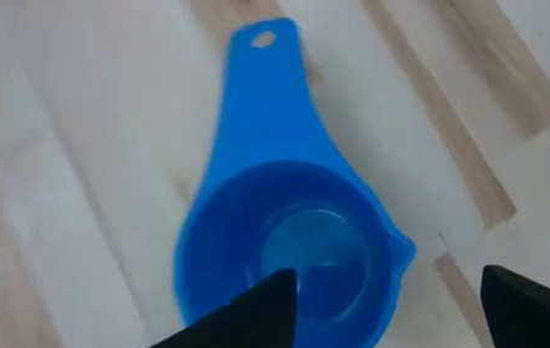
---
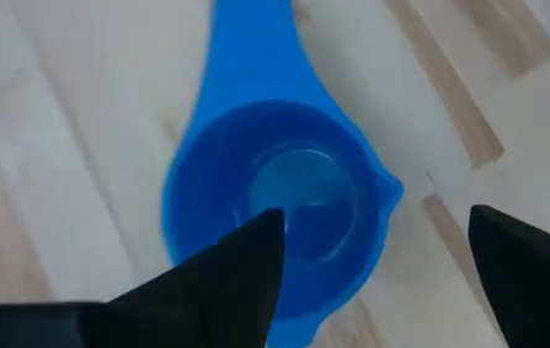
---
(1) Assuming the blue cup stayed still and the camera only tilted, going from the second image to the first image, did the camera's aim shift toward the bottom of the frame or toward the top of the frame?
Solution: toward the top of the frame
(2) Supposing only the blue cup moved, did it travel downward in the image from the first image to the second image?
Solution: no
